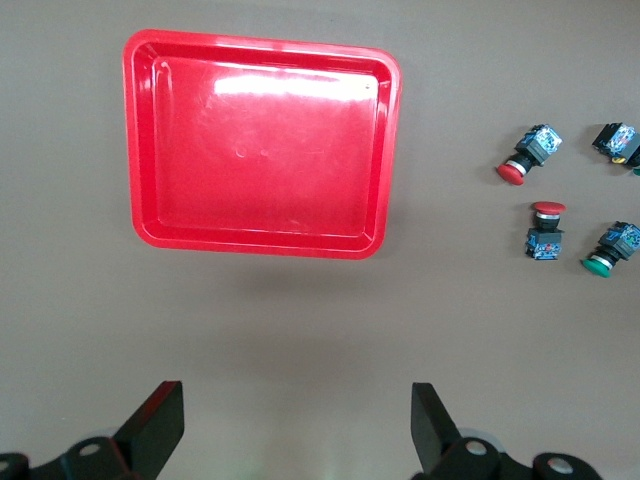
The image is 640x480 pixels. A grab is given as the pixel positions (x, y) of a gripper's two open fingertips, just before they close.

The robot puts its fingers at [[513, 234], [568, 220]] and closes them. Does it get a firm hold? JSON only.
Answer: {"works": true}

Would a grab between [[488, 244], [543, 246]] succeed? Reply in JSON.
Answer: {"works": false, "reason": "finger_hits_object"}

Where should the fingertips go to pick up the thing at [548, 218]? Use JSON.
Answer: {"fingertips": [[514, 229], [570, 228]]}

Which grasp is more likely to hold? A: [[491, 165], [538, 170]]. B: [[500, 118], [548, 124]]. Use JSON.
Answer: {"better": "A", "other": "slips"}

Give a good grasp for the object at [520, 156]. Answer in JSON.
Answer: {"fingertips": [[510, 139], [538, 171]]}

